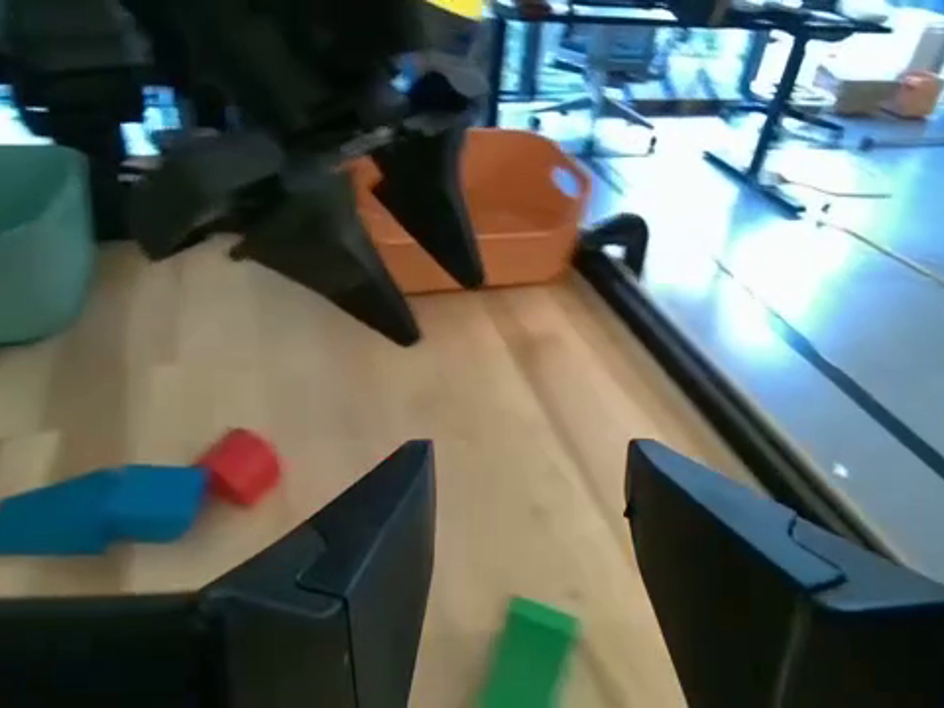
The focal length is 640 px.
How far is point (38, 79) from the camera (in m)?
0.41
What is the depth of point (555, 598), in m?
0.29
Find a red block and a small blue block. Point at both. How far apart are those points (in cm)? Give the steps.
Red block: pixel (240, 459), depth ≈ 31.2 cm
Small blue block: pixel (158, 498), depth ≈ 28.6 cm
Difference in the image plane ≈ 3.1 cm
Depth difference = 31.2 - 28.6 = 2.6 cm
Total distance = √(difference in the image plane² + depth difference²) = √(3.1² + 2.6²) = 4.0 cm
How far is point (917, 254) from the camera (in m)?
2.64
